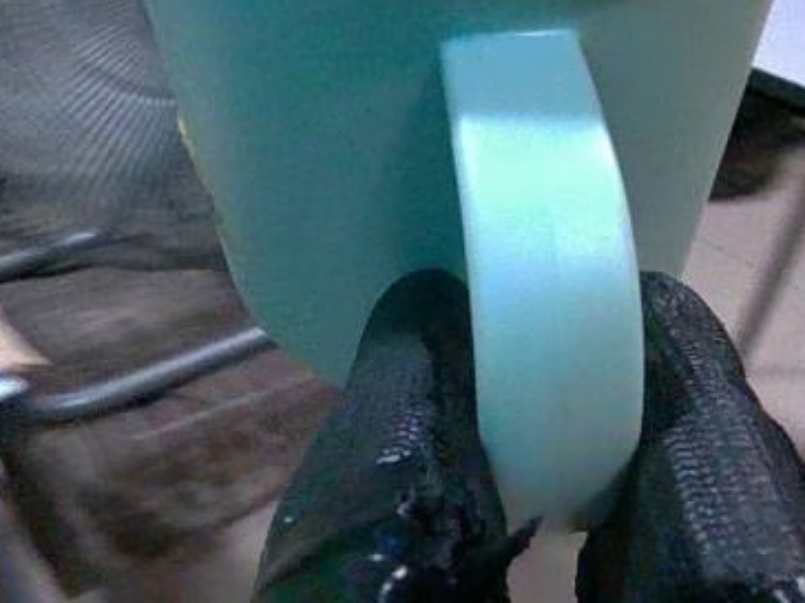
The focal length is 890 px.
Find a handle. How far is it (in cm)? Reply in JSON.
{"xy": [553, 270], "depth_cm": 6.3}
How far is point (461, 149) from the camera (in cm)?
6.9
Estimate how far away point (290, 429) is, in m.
0.71
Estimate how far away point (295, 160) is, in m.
0.10
